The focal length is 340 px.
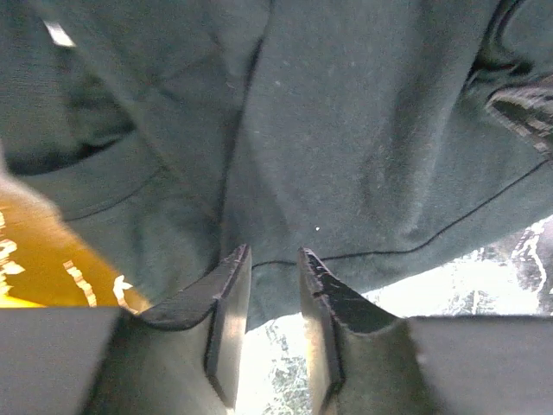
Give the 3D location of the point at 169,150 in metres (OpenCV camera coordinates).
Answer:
(-0.044, -0.024, 0.136)

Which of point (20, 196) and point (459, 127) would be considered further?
point (459, 127)

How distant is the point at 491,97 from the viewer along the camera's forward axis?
14.3cm

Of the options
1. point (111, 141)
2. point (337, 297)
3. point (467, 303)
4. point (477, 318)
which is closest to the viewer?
point (477, 318)

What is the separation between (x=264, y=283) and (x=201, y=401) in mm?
122

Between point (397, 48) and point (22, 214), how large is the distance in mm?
178

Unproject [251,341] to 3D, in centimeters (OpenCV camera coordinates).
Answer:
(-1.7, 8.5, 21.9)

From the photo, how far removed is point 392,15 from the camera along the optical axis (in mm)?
136

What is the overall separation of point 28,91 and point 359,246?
0.551 feet

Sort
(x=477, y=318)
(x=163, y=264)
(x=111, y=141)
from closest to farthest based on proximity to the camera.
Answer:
(x=477, y=318) < (x=111, y=141) < (x=163, y=264)

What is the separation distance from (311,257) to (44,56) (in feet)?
0.380

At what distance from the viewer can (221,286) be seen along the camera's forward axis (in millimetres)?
92

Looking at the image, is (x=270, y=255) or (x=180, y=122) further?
(x=270, y=255)

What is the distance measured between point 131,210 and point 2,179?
0.052m

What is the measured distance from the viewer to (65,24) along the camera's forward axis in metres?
0.105

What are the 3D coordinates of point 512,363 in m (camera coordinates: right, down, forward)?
(0.022, 0.014, 0.031)

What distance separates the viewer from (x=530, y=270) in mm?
253

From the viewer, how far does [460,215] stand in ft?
0.668

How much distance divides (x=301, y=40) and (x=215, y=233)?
94 mm

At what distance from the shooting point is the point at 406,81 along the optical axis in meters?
0.152

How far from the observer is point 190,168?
0.472 ft

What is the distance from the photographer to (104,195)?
0.449ft

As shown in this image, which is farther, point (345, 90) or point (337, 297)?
point (345, 90)
